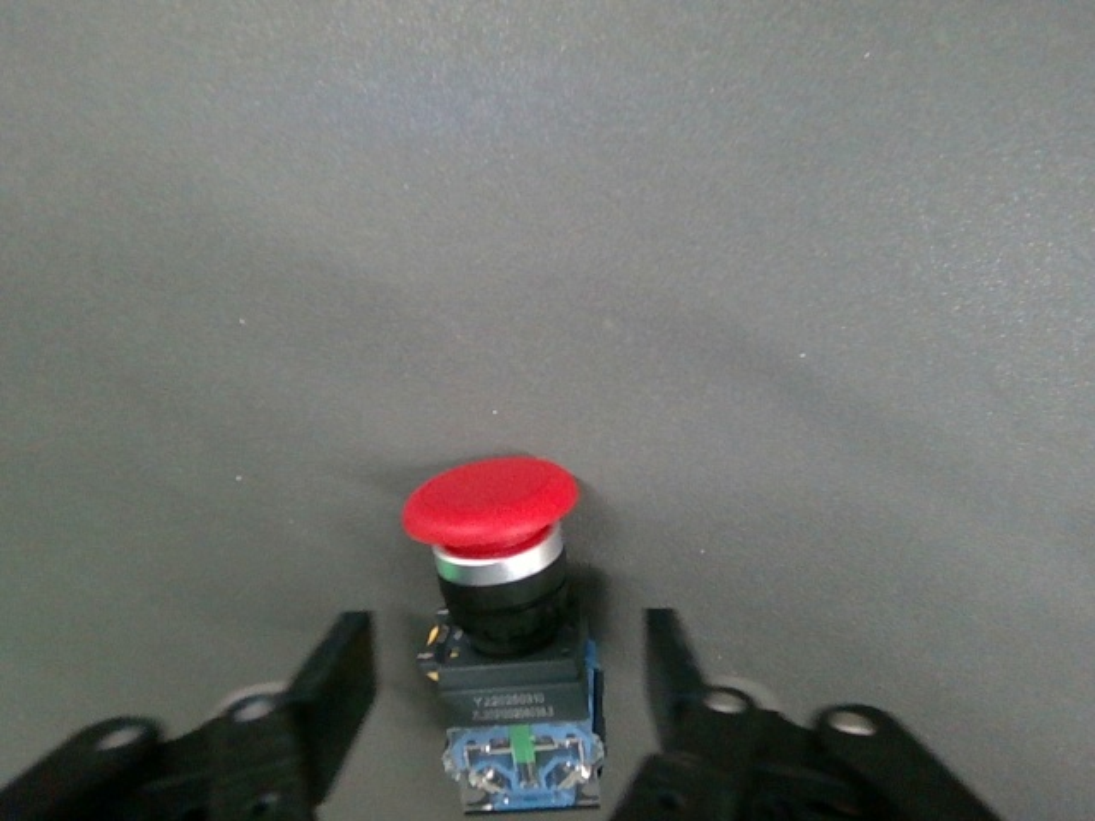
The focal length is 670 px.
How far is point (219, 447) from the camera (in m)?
0.170
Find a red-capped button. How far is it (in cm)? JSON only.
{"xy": [488, 508], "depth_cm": 13.6}
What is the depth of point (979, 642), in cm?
16.6
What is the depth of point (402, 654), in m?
0.179
